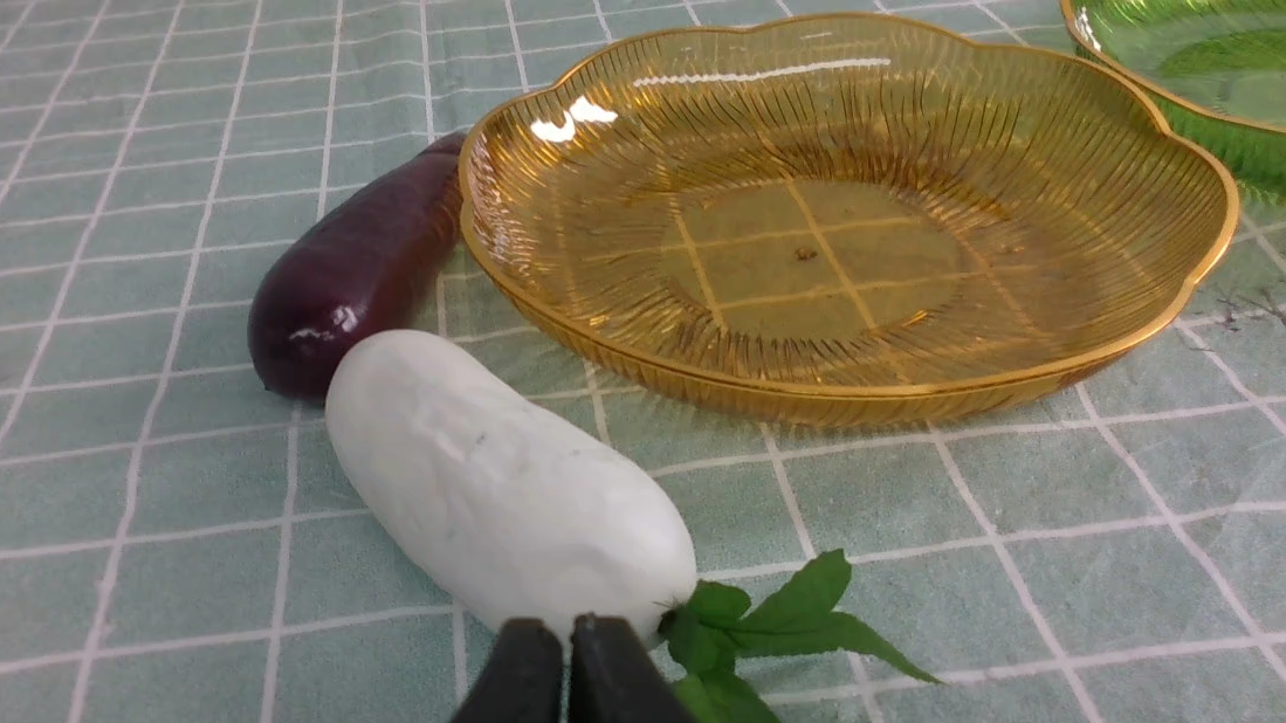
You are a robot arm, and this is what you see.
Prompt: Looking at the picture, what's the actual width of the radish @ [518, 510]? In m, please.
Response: Probably around 0.049 m.

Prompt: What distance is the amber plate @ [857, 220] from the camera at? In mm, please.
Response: Estimated at 398 mm.

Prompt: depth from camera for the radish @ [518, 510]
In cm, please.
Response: Estimated at 23.0 cm.

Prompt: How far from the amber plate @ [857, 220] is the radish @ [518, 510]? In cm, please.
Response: Roughly 23.1 cm in a straight line.

